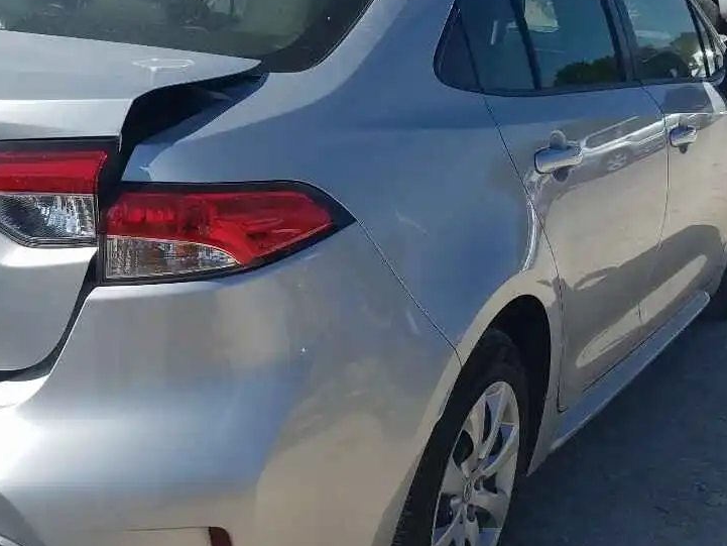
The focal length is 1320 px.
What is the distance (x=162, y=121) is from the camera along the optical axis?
2.25m

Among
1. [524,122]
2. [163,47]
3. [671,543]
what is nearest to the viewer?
[163,47]

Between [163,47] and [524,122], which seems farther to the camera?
[524,122]

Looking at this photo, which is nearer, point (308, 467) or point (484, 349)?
point (308, 467)

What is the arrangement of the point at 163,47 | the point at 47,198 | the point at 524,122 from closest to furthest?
the point at 47,198 < the point at 163,47 < the point at 524,122

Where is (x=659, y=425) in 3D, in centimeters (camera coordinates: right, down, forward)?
(102, 53, 471)

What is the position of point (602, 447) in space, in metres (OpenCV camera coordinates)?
(0.78, 0.58, 4.46)

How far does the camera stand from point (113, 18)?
9.14 ft

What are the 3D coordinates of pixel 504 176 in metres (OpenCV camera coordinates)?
(0.32, -0.22, 3.04)

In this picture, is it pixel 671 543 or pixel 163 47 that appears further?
pixel 671 543

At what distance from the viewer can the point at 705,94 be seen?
4.70m

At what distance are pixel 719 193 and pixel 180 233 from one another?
3237mm

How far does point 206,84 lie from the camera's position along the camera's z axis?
2365mm

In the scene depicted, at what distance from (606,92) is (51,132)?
2.05 meters

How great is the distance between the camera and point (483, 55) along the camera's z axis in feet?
10.3

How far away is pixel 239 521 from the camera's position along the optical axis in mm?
2264

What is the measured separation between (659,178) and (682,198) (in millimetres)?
329

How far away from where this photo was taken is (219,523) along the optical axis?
224 centimetres

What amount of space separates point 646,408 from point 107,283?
309 cm

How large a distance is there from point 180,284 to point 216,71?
0.48 meters

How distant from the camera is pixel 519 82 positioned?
330 cm

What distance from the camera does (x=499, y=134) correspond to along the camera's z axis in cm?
307

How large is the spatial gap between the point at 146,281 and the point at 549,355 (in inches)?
57.1
